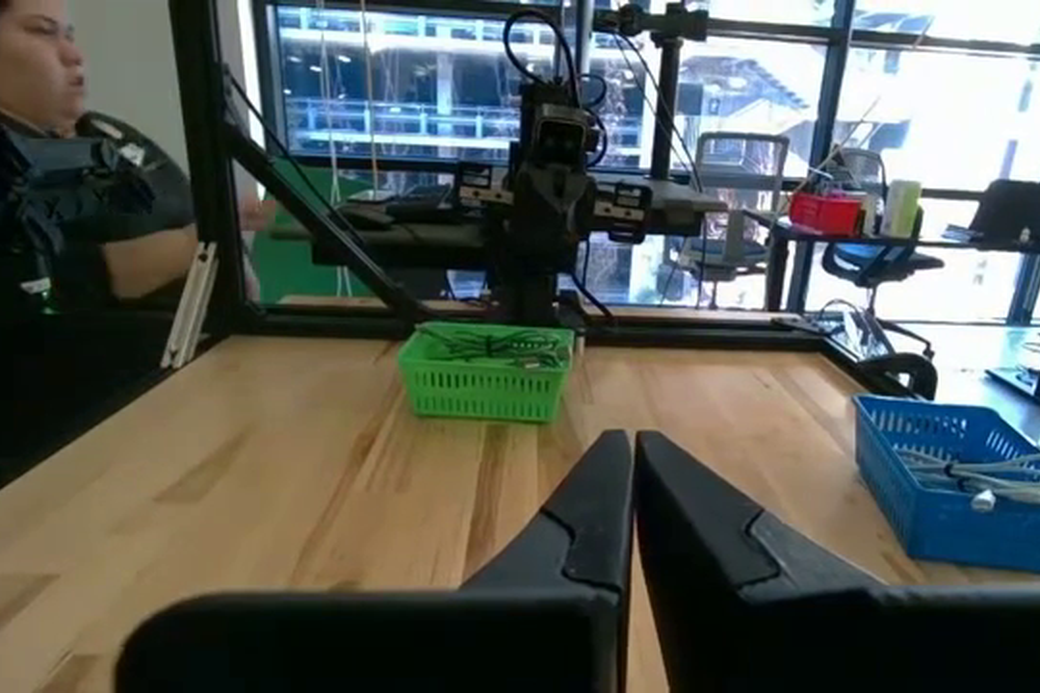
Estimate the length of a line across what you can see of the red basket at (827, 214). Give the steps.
Actual size ≈ 26.1 cm
Edges: (789, 211), (858, 219)
Apparent size = sqrt((858 - 789)^2 + (219 - 211)^2) = 69 px
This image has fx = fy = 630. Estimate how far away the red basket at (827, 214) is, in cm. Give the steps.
Distance = focal length * actual size / apparent size = 630 * 26.1 / 69 = 238.3 cm
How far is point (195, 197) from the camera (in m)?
0.674
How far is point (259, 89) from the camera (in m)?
3.290
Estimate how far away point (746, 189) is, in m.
3.239
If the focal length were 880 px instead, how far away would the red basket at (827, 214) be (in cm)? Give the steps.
Distance = focal length * actual size / apparent size = 880 * 26.1 / 69 = 332.9 cm
